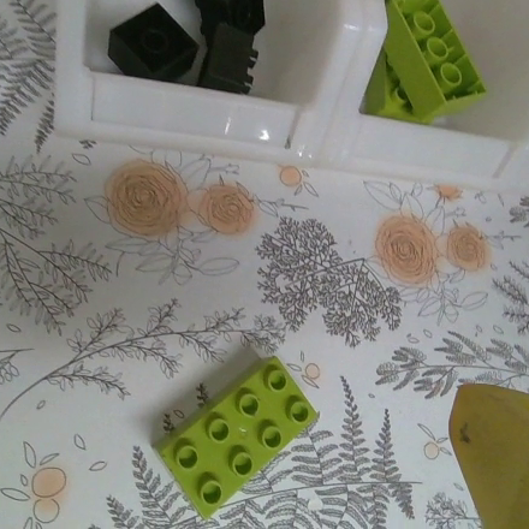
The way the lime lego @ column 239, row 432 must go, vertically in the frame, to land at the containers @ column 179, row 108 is up.
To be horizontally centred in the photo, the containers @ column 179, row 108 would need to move right.
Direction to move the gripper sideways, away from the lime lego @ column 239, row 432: left.
